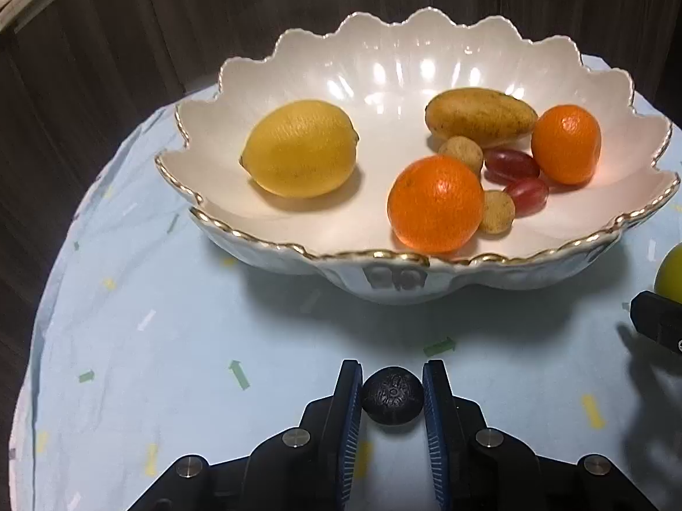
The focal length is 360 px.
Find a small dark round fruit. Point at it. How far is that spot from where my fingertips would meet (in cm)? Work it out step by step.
Where the fingertips would meet: at (391, 374), depth ~ 13.1 cm
Small dark round fruit: at (390, 395), depth ~ 12.1 cm
Ahead = object depth - fingertip depth = 12.1 - 13.1 = -1.0 cm
Right of the fingertips ~ 0.0 cm
Down from the fingertips ~ 0.5 cm
Straight-line distance = sqrt(ahead**2 + right**2 + down**2) = sqrt((-1.0)**2 + 0.0**2 + 0.5**2) = 1.1 cm
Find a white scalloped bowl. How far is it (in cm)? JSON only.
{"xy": [381, 71], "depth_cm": 25.5}
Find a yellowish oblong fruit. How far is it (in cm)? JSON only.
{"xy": [490, 118], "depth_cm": 18.9}
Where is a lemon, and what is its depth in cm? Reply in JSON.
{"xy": [300, 152], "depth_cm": 16.1}
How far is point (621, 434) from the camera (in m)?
0.118
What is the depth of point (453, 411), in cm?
8.8
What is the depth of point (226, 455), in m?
0.123
